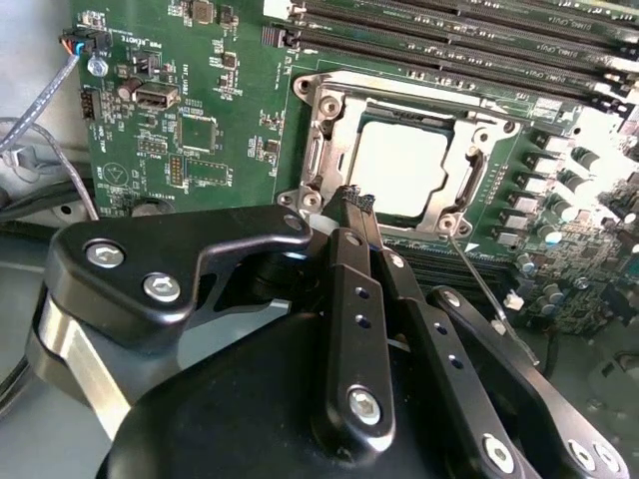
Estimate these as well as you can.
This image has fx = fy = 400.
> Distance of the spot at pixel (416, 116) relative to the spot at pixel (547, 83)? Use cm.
approx 5.5 cm
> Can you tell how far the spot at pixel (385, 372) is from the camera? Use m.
Somewhere near 0.073 m.
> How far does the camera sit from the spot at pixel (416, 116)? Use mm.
173 mm.
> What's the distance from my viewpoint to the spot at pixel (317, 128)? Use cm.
Around 17.3 cm.
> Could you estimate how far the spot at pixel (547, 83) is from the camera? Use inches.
It's about 6.5 in away.
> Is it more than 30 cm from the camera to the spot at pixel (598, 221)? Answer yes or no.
No
